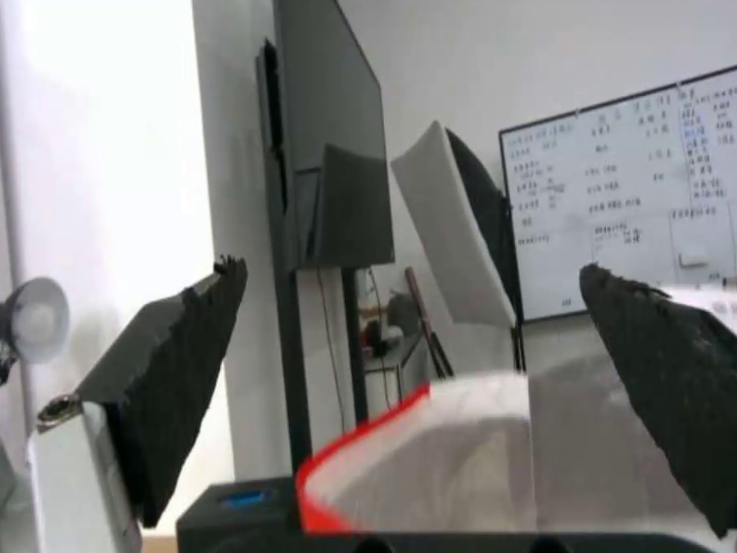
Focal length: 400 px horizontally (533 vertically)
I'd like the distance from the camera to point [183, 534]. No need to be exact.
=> 72 cm.
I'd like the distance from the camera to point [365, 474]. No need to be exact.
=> 32 cm.
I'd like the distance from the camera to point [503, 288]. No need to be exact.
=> 161 cm.
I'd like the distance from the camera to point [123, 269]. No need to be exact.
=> 92 cm.
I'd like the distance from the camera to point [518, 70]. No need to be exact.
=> 266 cm.
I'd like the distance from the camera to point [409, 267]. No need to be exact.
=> 285 cm.
